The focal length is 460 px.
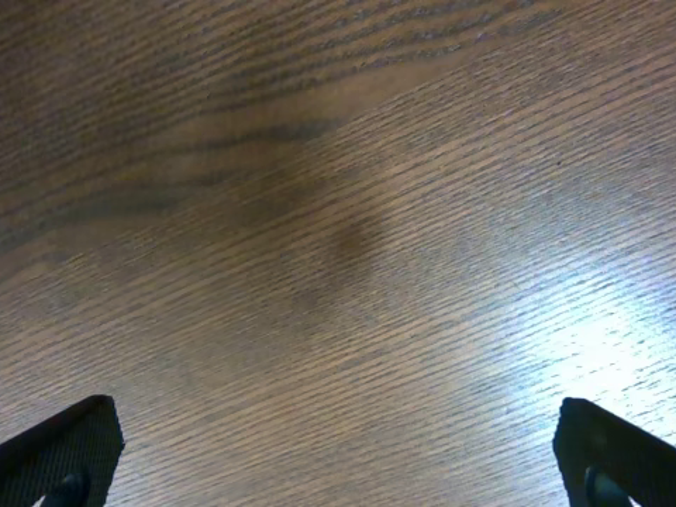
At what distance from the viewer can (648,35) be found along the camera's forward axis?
0.134 meters

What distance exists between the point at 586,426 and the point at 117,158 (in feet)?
0.477

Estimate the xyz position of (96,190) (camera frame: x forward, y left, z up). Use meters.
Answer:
(0.147, 0.079, 0.020)

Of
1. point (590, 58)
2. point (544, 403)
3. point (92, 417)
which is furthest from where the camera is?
point (544, 403)

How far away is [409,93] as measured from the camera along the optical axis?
0.139m

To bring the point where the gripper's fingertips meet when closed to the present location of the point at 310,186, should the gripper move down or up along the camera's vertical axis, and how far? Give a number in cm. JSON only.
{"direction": "up", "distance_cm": 5.6}

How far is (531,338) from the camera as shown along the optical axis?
153 millimetres

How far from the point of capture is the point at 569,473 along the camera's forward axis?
9.0cm

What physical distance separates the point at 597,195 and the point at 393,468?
11.5cm

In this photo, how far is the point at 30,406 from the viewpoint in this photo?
16.3cm

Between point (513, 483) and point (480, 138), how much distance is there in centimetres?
12.1

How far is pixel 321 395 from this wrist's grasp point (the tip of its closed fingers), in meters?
0.066

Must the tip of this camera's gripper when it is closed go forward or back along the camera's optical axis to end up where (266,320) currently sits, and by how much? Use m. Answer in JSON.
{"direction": "forward", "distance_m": 0.059}

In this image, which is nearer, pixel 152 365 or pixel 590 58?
pixel 590 58

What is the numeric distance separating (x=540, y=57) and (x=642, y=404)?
4.75 inches

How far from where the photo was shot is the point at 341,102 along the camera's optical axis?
0.140m

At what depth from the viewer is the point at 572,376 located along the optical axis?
0.155 meters

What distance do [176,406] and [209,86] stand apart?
109 mm

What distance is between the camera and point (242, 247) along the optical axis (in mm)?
149

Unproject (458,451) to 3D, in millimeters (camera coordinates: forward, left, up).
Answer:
(162, -42, -70)

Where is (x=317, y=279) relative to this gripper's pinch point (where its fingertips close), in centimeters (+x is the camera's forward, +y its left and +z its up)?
(5.6, 0.5, 2.6)

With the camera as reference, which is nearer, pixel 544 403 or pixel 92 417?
pixel 92 417

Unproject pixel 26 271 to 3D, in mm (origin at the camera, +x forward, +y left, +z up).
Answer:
(153, 106, -6)

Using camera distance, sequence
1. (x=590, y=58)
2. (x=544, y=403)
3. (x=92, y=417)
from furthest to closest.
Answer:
(x=544, y=403) → (x=590, y=58) → (x=92, y=417)

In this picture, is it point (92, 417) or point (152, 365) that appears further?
point (152, 365)

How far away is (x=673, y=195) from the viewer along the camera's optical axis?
0.142m

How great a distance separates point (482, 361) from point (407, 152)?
0.243 feet
